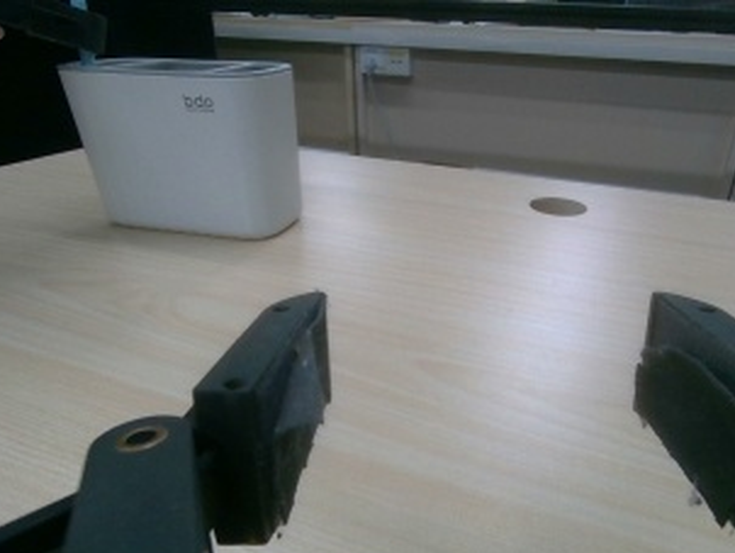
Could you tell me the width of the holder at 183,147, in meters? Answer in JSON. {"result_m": 0.148}
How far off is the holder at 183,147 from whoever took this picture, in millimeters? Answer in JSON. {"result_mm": 352}
